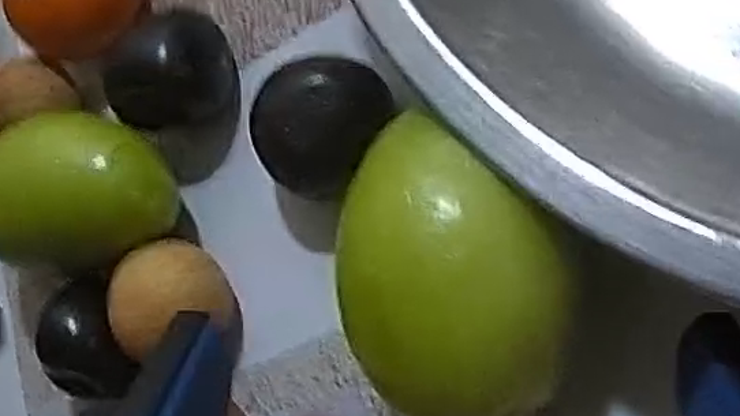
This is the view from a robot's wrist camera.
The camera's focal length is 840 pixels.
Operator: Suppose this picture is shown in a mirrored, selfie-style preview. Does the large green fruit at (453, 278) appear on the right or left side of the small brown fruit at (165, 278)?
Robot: left
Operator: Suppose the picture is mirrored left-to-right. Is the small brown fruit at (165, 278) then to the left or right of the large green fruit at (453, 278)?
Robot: right
